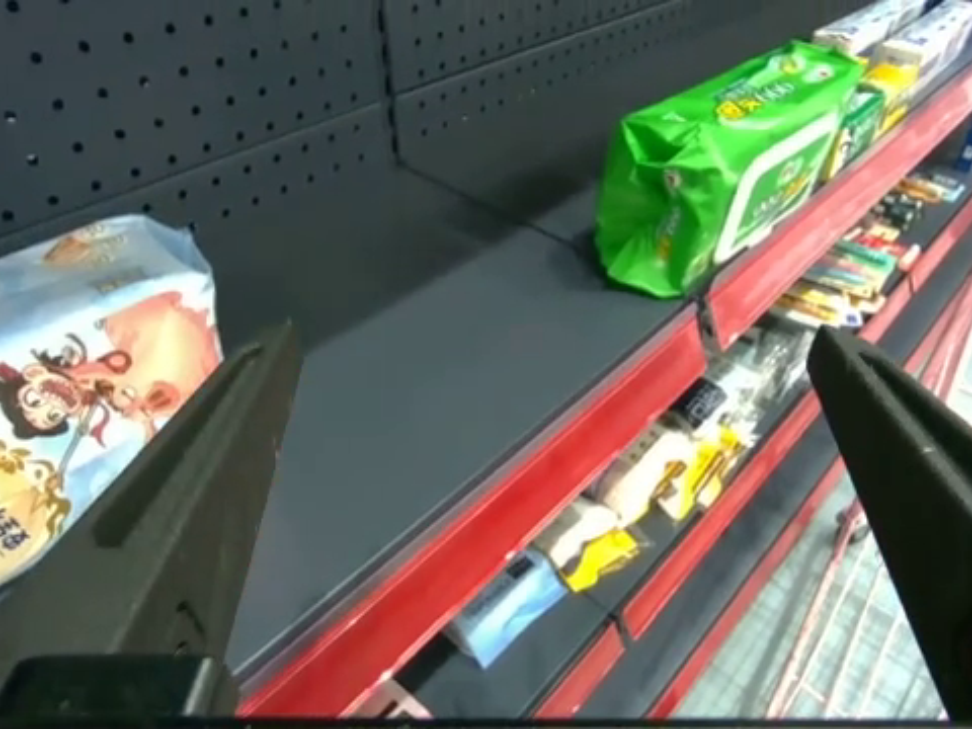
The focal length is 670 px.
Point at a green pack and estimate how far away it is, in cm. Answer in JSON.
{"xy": [719, 152], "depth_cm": 36.4}
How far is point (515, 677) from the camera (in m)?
0.666
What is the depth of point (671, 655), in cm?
104.0
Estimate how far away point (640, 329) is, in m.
0.404
